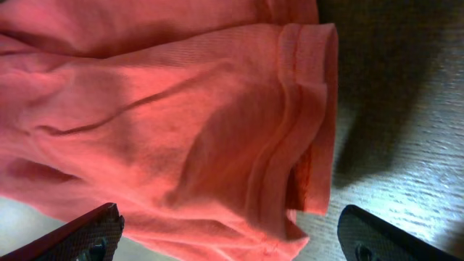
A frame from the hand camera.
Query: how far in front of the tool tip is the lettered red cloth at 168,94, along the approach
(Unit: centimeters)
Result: 2.6
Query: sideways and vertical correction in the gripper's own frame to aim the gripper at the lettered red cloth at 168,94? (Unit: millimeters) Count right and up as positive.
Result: -26, 43
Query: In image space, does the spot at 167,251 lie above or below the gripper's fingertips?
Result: below
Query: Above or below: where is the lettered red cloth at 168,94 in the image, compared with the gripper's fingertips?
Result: above
